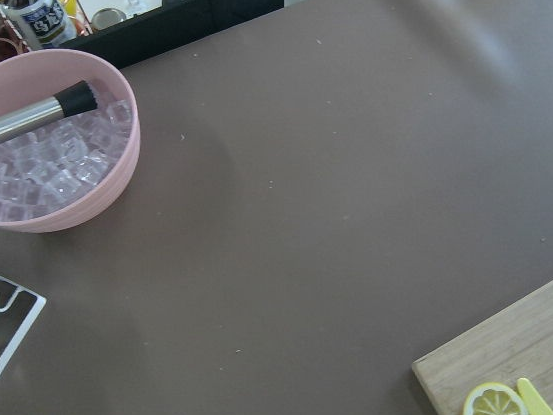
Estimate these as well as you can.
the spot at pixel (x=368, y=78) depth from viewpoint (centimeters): 57.7
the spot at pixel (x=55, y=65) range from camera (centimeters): 48.9
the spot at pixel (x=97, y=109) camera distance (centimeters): 49.4
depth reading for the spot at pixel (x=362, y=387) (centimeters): 43.5
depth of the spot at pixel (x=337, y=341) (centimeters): 45.3
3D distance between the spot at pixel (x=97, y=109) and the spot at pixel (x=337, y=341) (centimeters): 34.4
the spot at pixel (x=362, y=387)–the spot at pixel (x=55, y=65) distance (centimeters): 44.8
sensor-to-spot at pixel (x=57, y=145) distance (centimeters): 47.9
